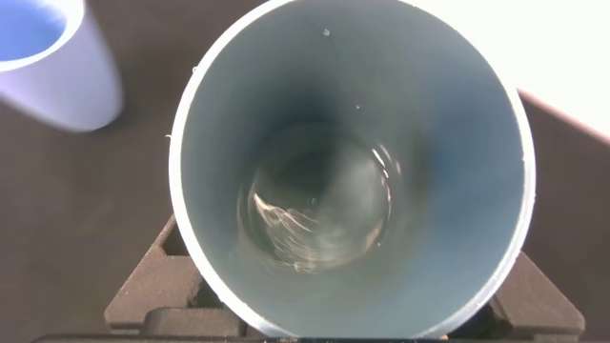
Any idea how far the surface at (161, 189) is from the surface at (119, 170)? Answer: Measured point to point, the surface at (161, 189) and the surface at (119, 170) are 4 centimeters apart.
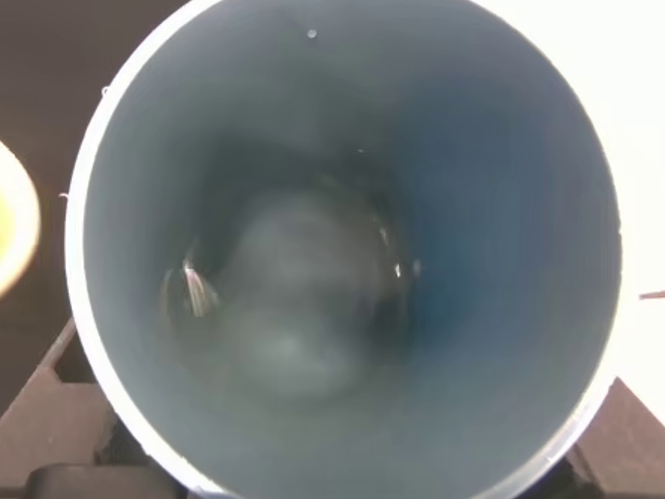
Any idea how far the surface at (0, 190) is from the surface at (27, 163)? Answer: Measured point to point, the surface at (0, 190) and the surface at (27, 163) are 10 centimeters apart.
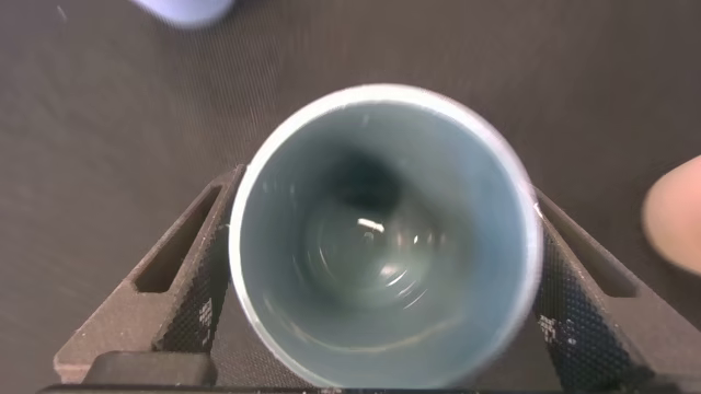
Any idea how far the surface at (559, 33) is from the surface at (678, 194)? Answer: Measured point to point, the surface at (559, 33) and the surface at (678, 194) are 10 centimeters apart.
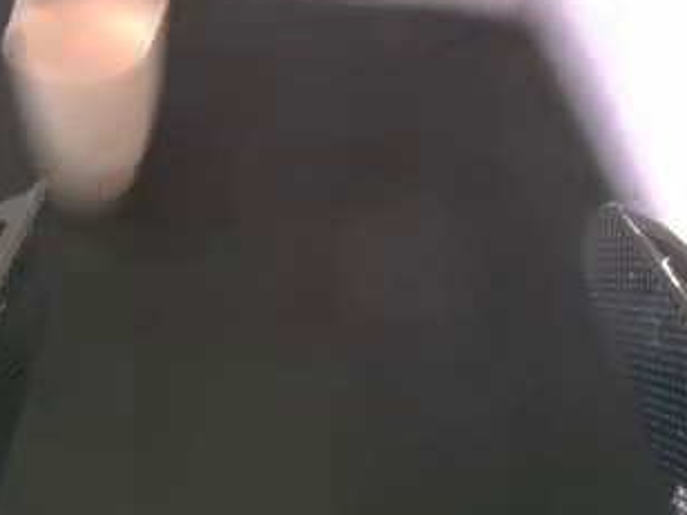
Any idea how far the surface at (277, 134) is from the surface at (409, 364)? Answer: Measured point to point, the surface at (277, 134) and the surface at (409, 364) are 18 centimeters apart.
